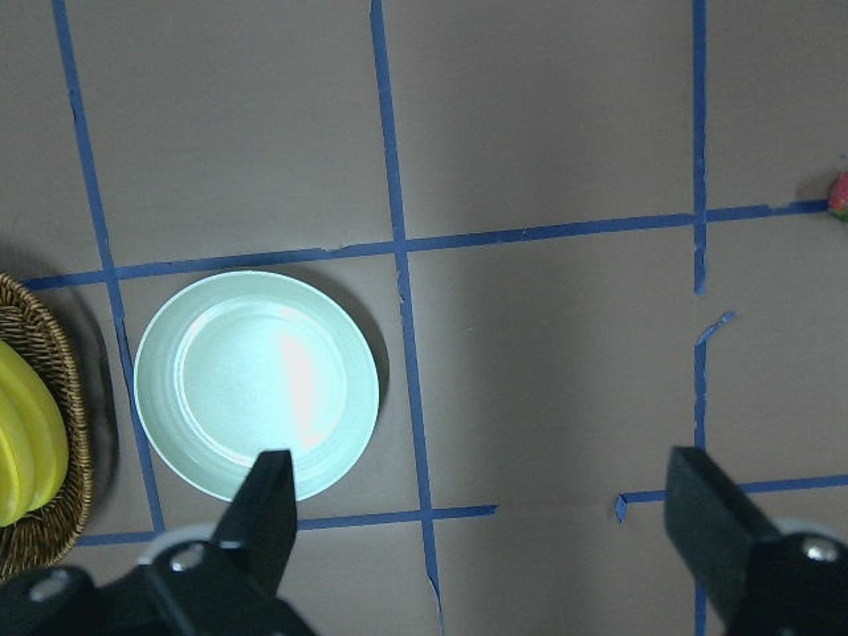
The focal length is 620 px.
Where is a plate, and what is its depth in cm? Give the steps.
Pixel: (255, 365)
Endpoints: (134, 388), (376, 383)
Size in the image = sqrt((376 - 134)**2 + (388 - 383)**2) = 242 px
True size ~ 19.6 cm
Depth = focal length * true size / size in the image = 620 * 19.6 / 242 = 50.2 cm
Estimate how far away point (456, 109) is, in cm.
47.6
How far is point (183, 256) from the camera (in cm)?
50.1
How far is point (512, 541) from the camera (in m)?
0.547
